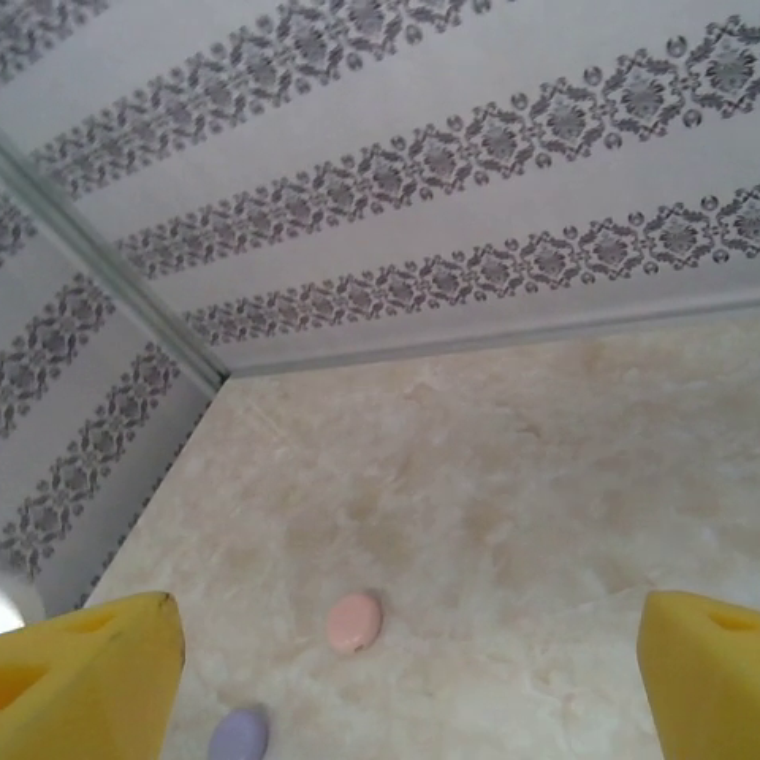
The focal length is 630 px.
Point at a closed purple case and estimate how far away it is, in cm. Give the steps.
Position in the image: (241, 735)
Opposite edges: (214, 732), (269, 732)
Span in pixels = 269 - 214 = 55 px
True span ≈ 4.5 cm
Distance from the camera = focal length × true span / span in pixels = 630 × 4.5 / 55 = 51.5 cm
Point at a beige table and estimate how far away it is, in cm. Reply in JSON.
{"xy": [613, 475], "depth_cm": 50.1}
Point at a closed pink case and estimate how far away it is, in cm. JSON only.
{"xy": [357, 623], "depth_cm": 50.4}
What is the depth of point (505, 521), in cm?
52.2
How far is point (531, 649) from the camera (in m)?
0.438
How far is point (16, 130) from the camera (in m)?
0.720
